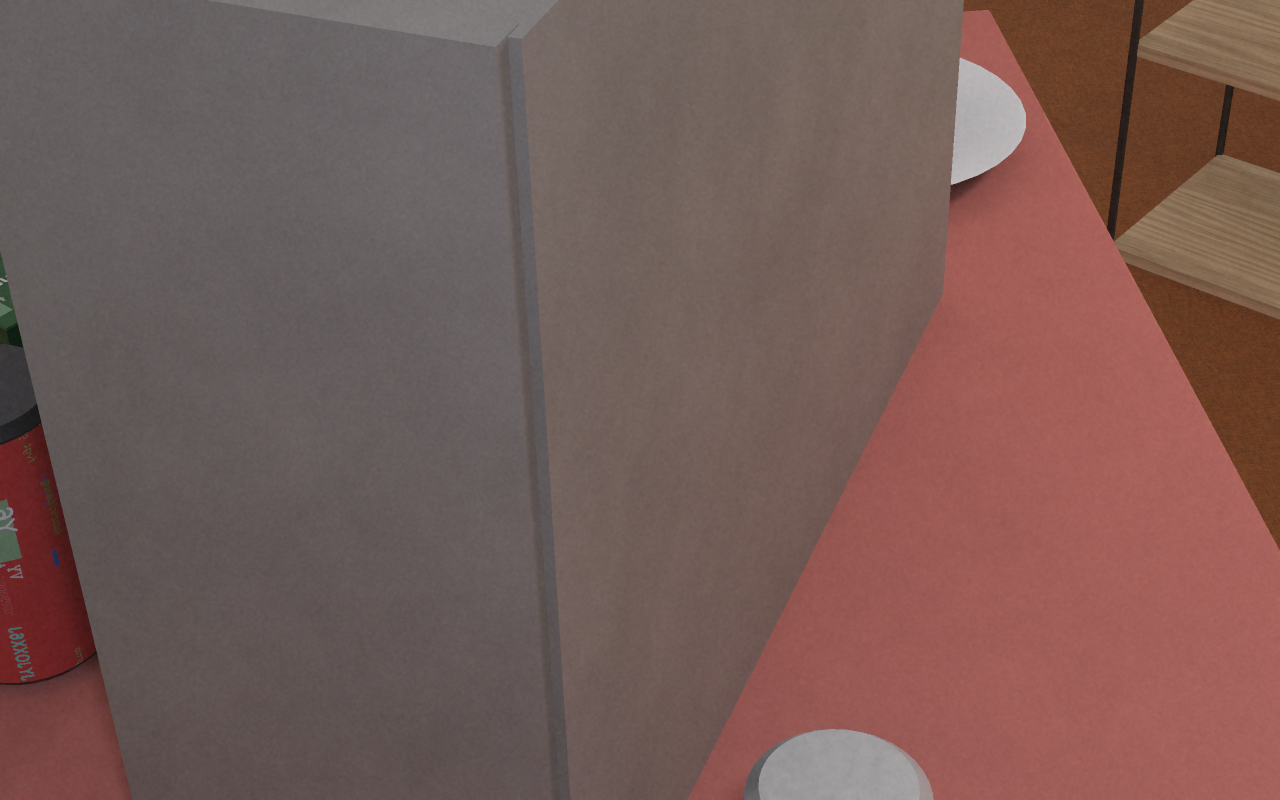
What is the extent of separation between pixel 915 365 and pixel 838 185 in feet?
0.679

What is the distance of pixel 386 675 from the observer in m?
0.628

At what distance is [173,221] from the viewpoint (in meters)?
0.555

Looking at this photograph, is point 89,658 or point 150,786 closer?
point 150,786

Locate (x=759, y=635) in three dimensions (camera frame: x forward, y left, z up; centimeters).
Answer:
(82.1, -4.6, -9.1)

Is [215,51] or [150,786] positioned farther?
[150,786]

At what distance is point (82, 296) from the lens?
585 millimetres

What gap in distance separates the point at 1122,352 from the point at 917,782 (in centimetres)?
44.2

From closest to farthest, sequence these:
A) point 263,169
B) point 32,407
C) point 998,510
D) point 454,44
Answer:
point 454,44 → point 263,169 → point 32,407 → point 998,510

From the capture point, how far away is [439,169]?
0.512m

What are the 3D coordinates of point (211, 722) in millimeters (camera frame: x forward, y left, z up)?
(674, 136, -103)

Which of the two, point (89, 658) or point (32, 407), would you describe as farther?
point (89, 658)

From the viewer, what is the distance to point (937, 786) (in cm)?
77.2

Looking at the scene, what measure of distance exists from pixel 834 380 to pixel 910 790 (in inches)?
11.32

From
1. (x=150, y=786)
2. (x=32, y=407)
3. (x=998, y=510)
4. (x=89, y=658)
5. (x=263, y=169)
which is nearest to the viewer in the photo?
(x=263, y=169)

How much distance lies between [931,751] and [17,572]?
34.7 cm

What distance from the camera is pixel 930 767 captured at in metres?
0.780

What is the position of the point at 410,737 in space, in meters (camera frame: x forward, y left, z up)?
(0.641, 0.069, -0.102)

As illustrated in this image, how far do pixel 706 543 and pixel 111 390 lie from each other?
0.714 feet

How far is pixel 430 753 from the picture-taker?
2.104ft

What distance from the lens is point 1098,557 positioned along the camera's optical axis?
2.861 feet

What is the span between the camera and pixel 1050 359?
98.6cm

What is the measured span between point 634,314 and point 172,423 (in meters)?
0.135
